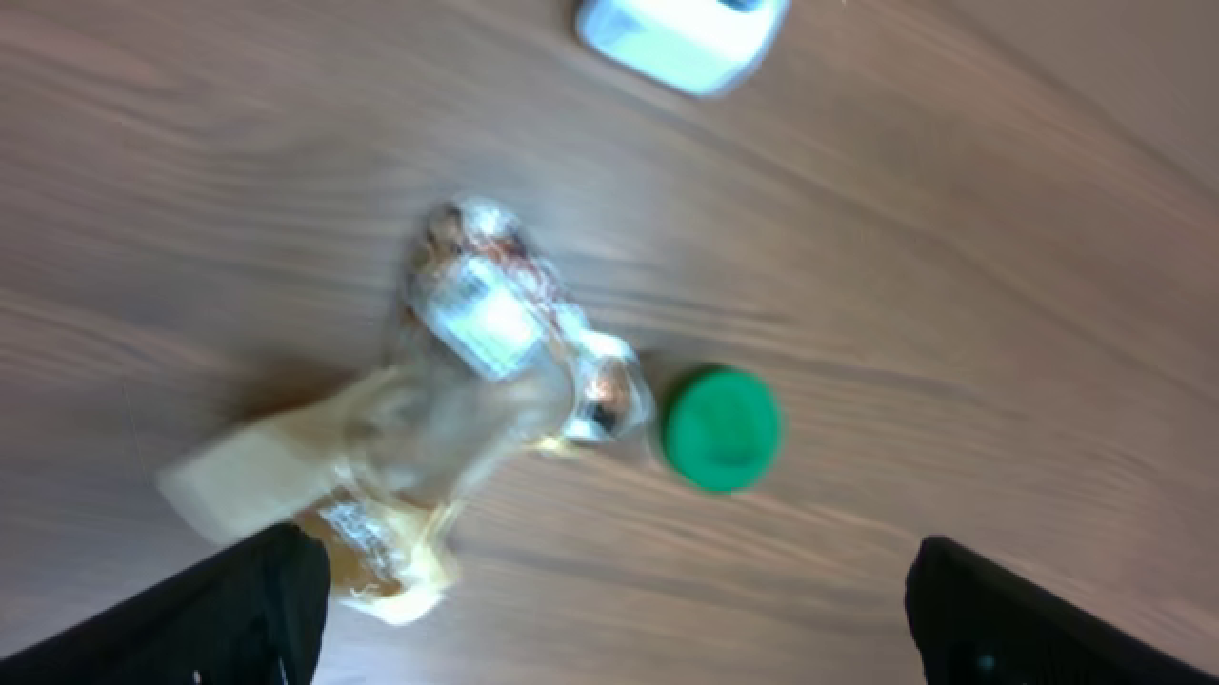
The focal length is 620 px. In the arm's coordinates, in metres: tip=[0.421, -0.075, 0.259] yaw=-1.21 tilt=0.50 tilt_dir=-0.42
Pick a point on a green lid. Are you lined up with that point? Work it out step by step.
Green lid: at (720, 427)
Spot straight below the gripper: (444, 366)
Gap right in the image ~ 0.127 m
Gap up in the image ~ -0.030 m
Image right, in the arm's axes = (cos(yaw), sin(yaw)) = (cos(-1.21), sin(-1.21)) = (0.353, -0.936)
Image up, in the arm's axes = (-sin(yaw), cos(yaw)) = (0.936, 0.353)
Move = gap right * image right + gap up * image up = 0.127 * (0.353, -0.936) + (-0.030) * (0.936, 0.353) = (0.017, -0.129) m
New position = tip + move = (0.421, -0.075) + (0.017, -0.129) = (0.438, -0.204) m
Distance to move = sqrt(0.017**2 + (-0.129)**2) = 0.130 m
Lined up (within 0.02 m)? 0.130 >= 0.02, so no
